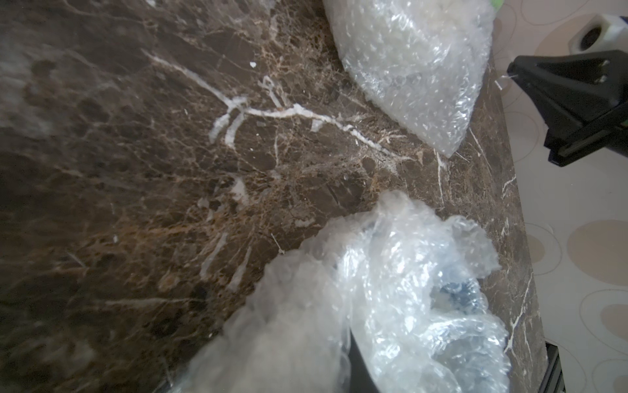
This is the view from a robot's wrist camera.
Range to the spot at pixel [350, 40]?
14.4 cm
Range to the spot at pixel [501, 43]?
46.9 cm
Range to the spot at pixel [533, 242]?
45.5 cm
Range to the spot at pixel [127, 167]?
10.0 cm
Range to the spot at pixel [401, 141]?
22.2 cm
Range to the spot at pixel [357, 86]?
19.6 cm
